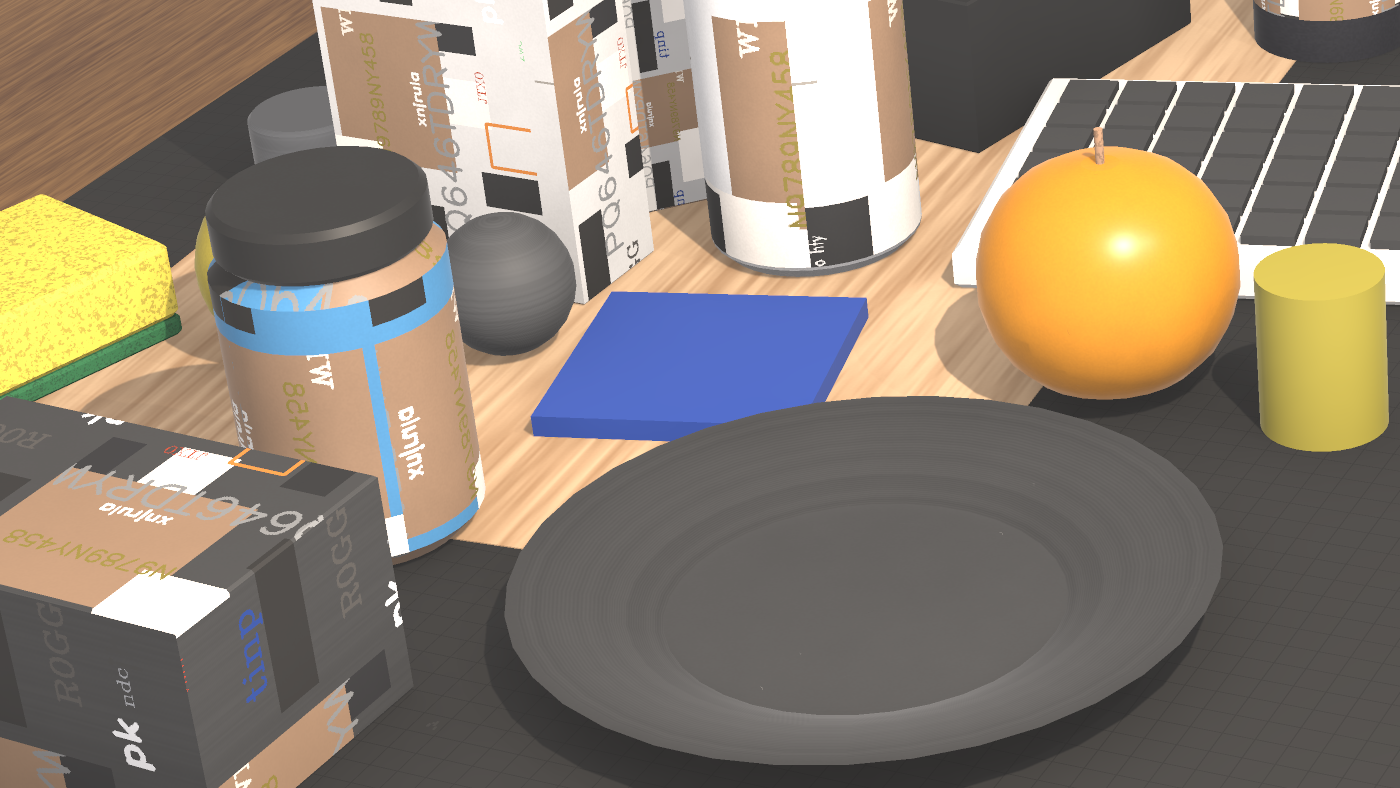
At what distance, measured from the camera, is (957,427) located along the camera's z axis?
1.00 m

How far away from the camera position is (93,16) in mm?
3398

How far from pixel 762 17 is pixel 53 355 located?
0.24 metres

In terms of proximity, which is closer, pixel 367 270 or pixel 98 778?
pixel 98 778

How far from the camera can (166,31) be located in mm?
3343

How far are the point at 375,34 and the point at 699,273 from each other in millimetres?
123

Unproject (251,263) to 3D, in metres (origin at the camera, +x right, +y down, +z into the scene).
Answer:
(-0.116, -0.034, 0.957)

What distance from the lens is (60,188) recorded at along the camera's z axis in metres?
3.05

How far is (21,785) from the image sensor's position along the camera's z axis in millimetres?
914

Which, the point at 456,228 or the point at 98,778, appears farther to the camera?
the point at 456,228

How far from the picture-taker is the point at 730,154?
43.93 inches

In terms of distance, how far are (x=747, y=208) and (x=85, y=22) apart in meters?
2.35

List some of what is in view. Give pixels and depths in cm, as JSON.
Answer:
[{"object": "jar", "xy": [348, 331], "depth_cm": 95.9}, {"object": "cylinder", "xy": [1321, 346], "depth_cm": 98.3}]

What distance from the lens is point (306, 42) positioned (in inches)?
53.19

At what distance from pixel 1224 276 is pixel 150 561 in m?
0.31

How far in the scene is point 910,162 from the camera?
113.0 cm

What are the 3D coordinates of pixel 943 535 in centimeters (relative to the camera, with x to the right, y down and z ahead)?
(6.4, 3.7, 97.2)

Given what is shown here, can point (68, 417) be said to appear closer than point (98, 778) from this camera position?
No
